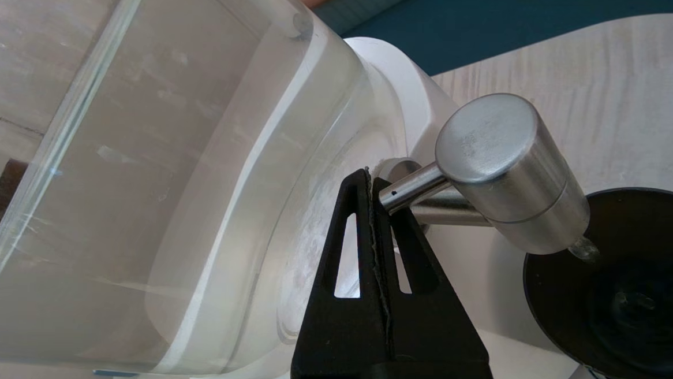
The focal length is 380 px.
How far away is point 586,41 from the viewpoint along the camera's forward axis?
1.193 ft

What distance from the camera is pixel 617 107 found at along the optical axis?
322mm

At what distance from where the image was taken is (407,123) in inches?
6.32

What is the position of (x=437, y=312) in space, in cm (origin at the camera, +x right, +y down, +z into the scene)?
(2.1, 2.6, 7.8)

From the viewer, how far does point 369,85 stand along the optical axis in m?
0.168

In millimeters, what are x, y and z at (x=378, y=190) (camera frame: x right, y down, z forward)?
(13, 1, 115)

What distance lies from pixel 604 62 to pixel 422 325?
379 mm

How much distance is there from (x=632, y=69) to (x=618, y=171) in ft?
0.307

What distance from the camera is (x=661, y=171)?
0.282 m

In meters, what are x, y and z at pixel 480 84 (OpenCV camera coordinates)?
(0.166, -0.121, 0.439)

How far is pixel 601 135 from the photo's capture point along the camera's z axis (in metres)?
0.323

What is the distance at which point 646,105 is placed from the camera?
1.006 feet

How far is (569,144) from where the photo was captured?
34.0 centimetres

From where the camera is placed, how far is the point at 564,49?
0.377 metres
